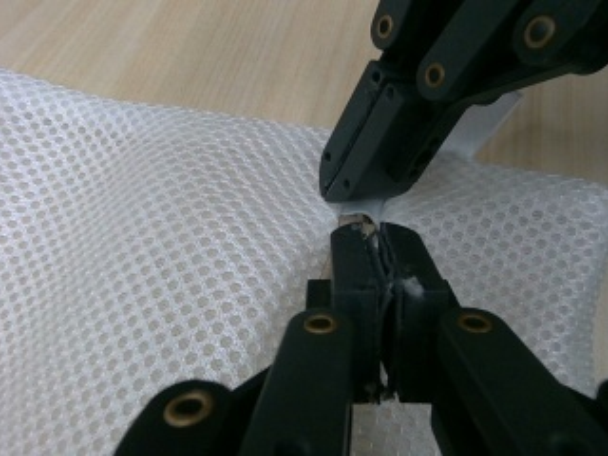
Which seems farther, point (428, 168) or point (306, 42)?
point (306, 42)

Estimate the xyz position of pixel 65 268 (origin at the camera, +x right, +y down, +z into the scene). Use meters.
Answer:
(-0.071, 0.012, 0.129)

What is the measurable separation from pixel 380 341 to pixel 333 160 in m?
0.056

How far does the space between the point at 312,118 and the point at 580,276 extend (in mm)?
99

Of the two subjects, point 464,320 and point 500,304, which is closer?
point 464,320

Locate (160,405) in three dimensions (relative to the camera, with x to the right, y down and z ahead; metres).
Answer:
(-0.019, 0.024, 0.058)

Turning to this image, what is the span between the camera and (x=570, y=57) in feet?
0.215

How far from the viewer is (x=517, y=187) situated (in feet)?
0.364

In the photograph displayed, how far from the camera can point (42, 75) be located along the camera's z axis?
16.9 centimetres

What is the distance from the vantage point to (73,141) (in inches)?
5.83

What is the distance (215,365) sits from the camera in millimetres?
108

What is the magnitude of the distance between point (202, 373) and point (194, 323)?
13mm

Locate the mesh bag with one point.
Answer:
(126, 247)

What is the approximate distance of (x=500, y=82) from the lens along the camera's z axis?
0.259 feet

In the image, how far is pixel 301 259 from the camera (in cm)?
11.7

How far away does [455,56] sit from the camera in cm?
7.9

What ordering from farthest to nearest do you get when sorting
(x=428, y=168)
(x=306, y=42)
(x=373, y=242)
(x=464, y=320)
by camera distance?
(x=306, y=42) → (x=428, y=168) → (x=373, y=242) → (x=464, y=320)

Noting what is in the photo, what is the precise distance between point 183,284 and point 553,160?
0.407 ft
